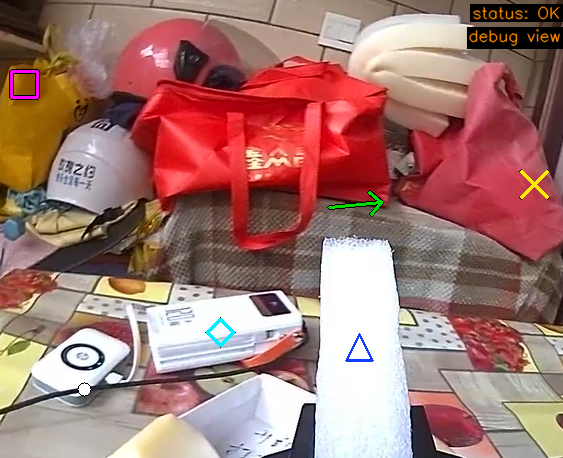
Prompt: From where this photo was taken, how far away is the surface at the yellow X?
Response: 68.8cm

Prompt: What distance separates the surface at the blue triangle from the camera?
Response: 9.4cm

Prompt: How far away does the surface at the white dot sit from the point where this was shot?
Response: 30.2cm

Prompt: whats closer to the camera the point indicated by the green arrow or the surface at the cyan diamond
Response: the surface at the cyan diamond

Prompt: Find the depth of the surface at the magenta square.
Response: 65.2cm

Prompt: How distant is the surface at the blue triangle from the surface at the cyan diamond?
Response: 31.9cm

